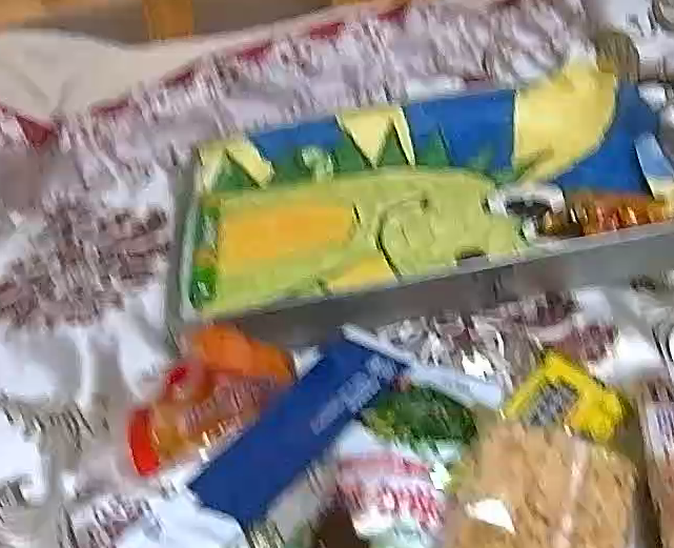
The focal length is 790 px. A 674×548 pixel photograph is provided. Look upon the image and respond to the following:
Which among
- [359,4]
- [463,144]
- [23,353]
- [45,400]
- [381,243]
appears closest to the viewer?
[45,400]

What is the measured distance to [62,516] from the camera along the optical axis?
0.328 metres

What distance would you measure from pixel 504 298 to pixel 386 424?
0.118 meters

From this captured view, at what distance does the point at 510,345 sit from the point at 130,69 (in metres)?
0.471

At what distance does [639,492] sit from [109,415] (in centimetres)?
27.4

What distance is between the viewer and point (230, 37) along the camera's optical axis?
0.730m

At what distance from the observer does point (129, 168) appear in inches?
26.87

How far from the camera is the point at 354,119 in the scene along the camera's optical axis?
650 millimetres

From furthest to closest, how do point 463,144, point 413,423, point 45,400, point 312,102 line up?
point 312,102 > point 463,144 > point 45,400 > point 413,423

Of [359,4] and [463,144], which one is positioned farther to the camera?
[359,4]

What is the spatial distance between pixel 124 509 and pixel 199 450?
0.051m

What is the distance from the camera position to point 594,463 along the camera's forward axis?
0.328 m

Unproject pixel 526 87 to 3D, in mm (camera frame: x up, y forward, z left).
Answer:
(162, 646, -162)

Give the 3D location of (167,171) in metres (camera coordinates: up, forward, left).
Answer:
(0.091, 0.668, 0.146)

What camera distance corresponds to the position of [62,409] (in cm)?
41.7

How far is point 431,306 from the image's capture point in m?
0.439

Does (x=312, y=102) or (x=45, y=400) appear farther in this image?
(x=312, y=102)

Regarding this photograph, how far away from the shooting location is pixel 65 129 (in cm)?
68.9

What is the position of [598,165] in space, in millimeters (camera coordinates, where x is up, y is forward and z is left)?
(86, 567, -198)

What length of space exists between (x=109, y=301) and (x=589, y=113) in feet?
1.327

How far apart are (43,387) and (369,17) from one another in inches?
18.44

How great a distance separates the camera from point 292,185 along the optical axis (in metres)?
0.619
